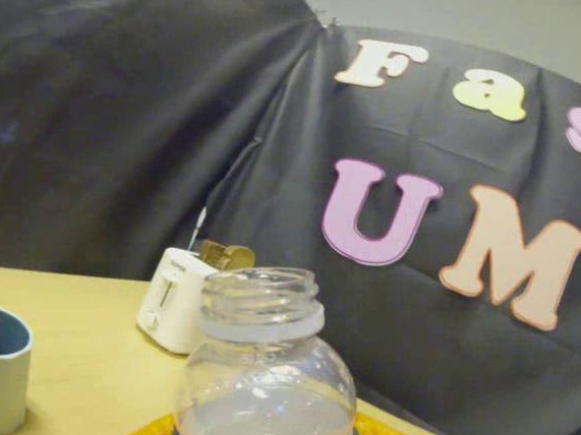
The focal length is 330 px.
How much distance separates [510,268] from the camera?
0.703m

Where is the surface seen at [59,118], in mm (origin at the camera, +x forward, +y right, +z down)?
(671, -569, -329)

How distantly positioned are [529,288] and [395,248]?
38.6 cm

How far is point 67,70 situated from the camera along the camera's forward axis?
24.44 inches

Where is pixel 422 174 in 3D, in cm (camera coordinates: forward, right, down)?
(91.0, 37.8, -15.7)

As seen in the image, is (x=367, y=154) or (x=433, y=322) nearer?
(x=433, y=322)

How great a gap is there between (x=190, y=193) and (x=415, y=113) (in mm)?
804

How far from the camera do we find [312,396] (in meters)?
0.085

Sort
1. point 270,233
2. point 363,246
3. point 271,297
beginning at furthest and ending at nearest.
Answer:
1. point 270,233
2. point 363,246
3. point 271,297

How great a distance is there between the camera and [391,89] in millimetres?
1073

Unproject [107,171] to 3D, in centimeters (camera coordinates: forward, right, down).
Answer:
(84.7, -51.1, -17.5)

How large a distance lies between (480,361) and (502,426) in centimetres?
21.8

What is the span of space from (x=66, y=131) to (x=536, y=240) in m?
1.241

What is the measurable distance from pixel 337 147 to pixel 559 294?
0.824 m

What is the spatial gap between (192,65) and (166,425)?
1.086 metres

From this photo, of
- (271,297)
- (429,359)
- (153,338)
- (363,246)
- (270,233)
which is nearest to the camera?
(271,297)

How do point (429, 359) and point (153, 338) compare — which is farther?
point (429, 359)

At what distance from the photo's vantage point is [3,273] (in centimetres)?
53.7

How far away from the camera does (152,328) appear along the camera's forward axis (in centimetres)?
47.2

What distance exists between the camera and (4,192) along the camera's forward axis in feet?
2.006

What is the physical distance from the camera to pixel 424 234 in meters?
0.842

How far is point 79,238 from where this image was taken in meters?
0.833

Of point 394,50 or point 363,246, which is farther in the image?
point 394,50
